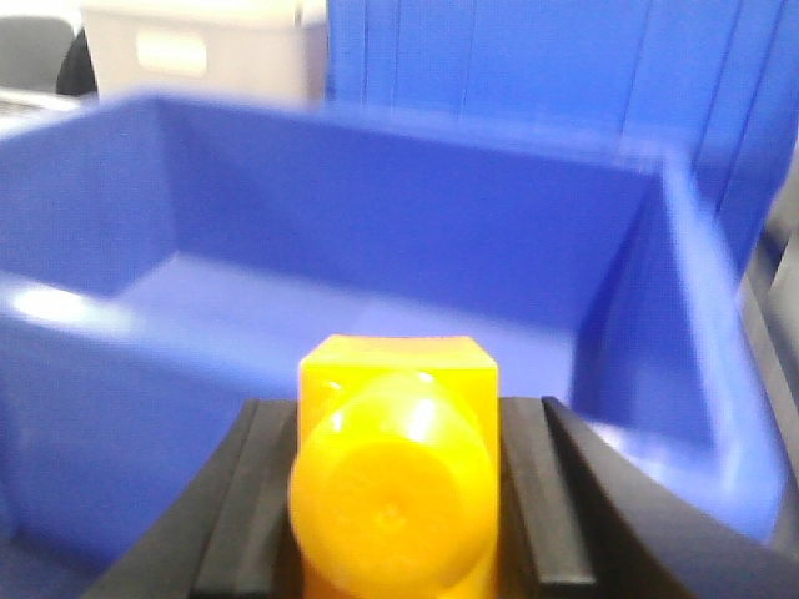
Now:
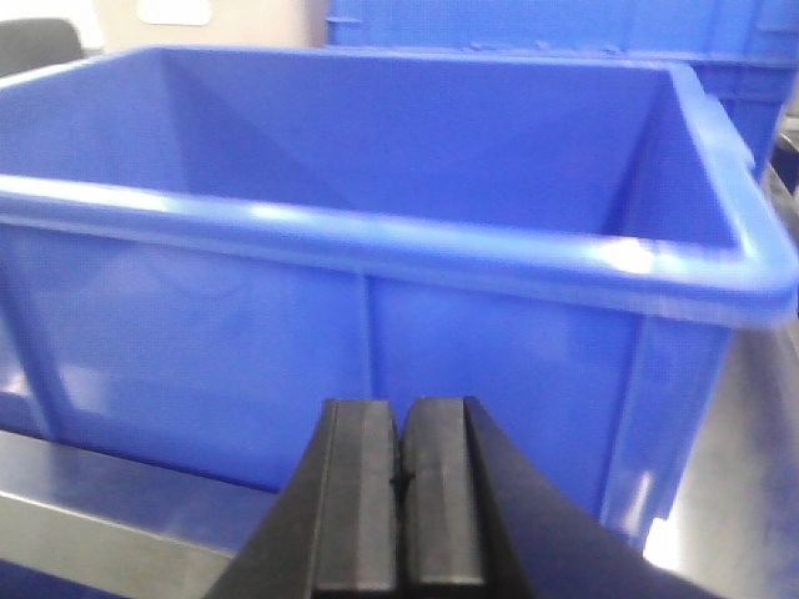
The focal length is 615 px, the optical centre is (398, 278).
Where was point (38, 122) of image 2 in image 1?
[27, 181]
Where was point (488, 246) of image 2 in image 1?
hidden
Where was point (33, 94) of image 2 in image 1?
[23, 153]
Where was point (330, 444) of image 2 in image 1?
on the gripper
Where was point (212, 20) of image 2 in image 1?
[210, 68]
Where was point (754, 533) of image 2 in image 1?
out of view
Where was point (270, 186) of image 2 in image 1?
[262, 236]
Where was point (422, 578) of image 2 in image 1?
on the gripper
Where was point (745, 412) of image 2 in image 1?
hidden
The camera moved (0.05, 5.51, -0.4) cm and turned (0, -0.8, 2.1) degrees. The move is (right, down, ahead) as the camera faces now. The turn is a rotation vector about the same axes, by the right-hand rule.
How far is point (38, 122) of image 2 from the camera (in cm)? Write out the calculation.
In image 1: (27, 181)
Lens distortion: small
With the camera's turn undone = (27, 181) rotated by (0, 0.8, -2.1) degrees = (35, 195)
Disparity in y = 195 − 122 = 73 px
Pixels from centre = 195 − 278 = -83 px
Depth = (focal length × move down − pixels from centre × move ahead) ÷ disparity = (615 × 5.51 − (-83) × (-0.4)) ÷ 73 = (3388.65 − 33.2) ÷ 73 = 3355.45 ÷ 73 = 46.0 cm
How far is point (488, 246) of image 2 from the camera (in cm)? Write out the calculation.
In image 1: hidden, so can't triangulate
Depth ≈ 21.0 cm
